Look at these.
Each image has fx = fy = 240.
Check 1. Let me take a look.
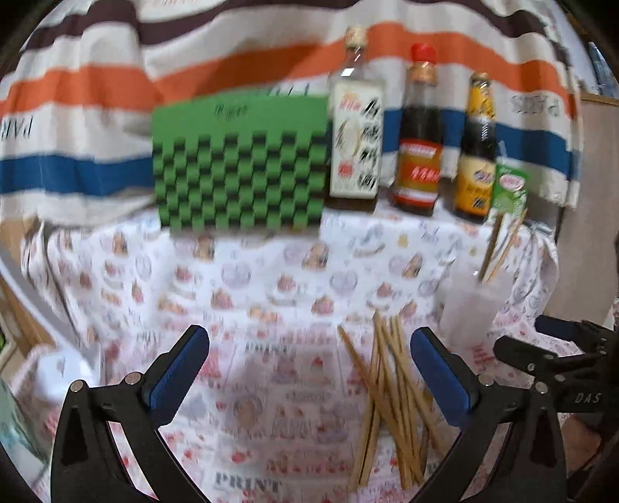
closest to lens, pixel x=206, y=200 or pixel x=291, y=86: pixel x=206, y=200
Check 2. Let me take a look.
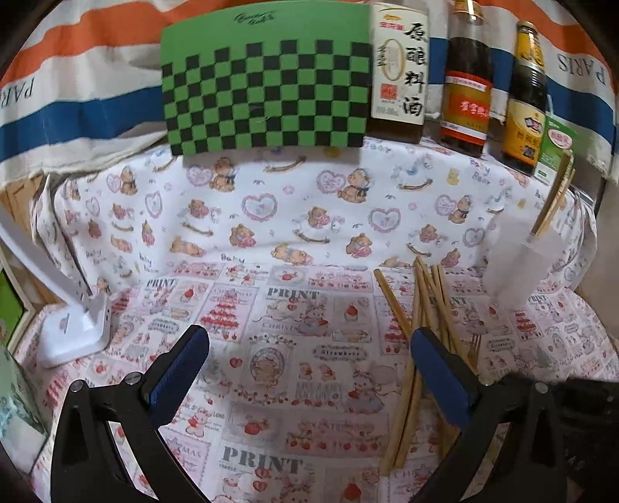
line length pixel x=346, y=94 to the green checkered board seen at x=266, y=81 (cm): 6
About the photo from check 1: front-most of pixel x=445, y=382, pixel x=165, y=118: pixel x=445, y=382
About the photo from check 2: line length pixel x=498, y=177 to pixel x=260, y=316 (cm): 30
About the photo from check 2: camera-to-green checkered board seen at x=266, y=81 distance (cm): 14
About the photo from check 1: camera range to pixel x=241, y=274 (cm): 27
